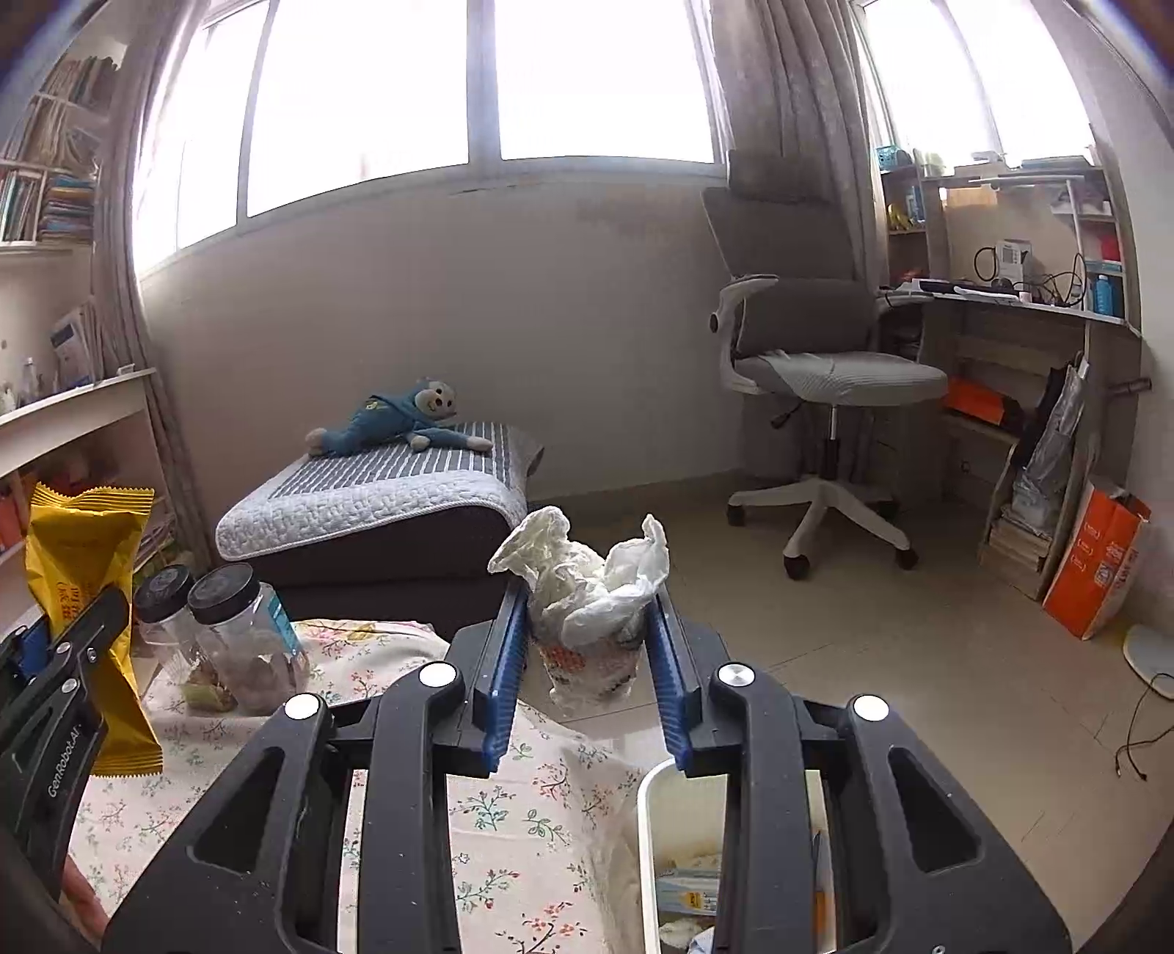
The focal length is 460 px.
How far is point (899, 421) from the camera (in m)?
1.15
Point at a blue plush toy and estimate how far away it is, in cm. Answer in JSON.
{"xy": [412, 423], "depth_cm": 92.8}
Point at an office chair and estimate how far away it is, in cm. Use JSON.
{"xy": [815, 397], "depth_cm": 82.6}
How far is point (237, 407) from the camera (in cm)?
105.7
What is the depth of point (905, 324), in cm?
109.7
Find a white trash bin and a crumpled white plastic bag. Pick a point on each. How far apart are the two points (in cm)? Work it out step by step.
White trash bin: at (650, 845), depth ≈ 25.4 cm
Crumpled white plastic bag: at (588, 588), depth ≈ 10.8 cm
Offset across the image ≈ 24.9 cm
Depth offset = 25.4 - 10.8 = 14.6 cm
Total distance = √(offset across the image² + depth offset²) = √(24.9² + 14.6²) = 28.9 cm
